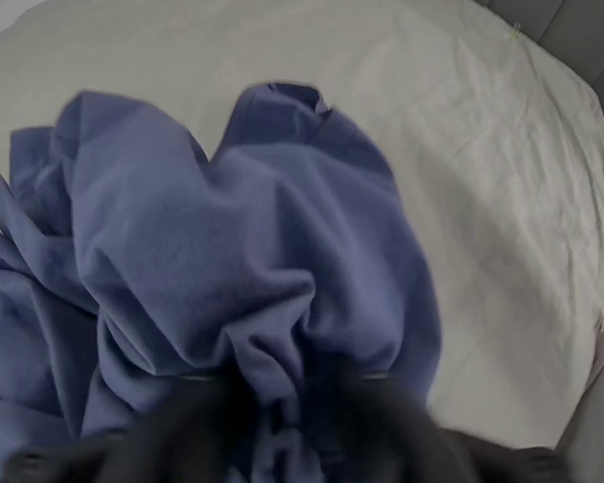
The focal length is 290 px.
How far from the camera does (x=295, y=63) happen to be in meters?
0.259

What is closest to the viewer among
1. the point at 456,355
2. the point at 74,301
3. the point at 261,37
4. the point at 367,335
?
the point at 367,335

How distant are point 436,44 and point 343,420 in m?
0.489

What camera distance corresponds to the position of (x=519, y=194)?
248 mm

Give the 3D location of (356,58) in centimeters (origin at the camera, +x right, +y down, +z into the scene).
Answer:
(6.4, -20.7, 28.4)

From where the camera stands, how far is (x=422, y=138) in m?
0.248

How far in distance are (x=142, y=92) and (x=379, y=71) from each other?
24.6 cm

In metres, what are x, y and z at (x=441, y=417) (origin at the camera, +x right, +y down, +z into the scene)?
(0.092, 0.115, 0.154)

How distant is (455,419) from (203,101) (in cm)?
30.8

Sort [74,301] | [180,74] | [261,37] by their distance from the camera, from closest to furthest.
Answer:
[74,301], [180,74], [261,37]

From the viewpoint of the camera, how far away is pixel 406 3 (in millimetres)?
413

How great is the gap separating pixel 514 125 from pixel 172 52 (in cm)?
43.3

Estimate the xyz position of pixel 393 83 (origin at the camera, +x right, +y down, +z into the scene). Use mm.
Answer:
(102, -171, 276)

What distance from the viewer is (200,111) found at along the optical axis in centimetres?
21.1

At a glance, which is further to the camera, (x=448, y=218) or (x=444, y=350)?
(x=448, y=218)

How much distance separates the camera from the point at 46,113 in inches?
7.36

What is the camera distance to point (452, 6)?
465 millimetres

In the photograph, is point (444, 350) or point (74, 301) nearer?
point (74, 301)

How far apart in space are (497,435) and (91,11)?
28.94 inches

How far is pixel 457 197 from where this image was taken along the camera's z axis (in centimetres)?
22.7

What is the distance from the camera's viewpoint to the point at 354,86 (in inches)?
10.20

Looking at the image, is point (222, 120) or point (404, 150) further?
point (404, 150)

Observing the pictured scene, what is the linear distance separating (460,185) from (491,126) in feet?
0.452
